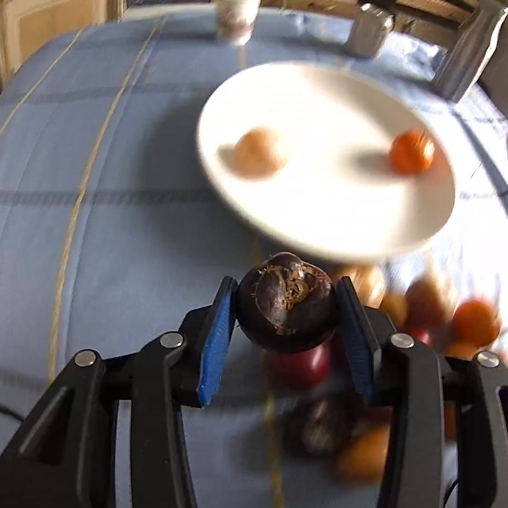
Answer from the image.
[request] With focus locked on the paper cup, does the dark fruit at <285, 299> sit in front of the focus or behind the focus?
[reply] In front of the focus
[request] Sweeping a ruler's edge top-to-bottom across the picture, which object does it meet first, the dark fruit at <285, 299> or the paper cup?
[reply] The paper cup
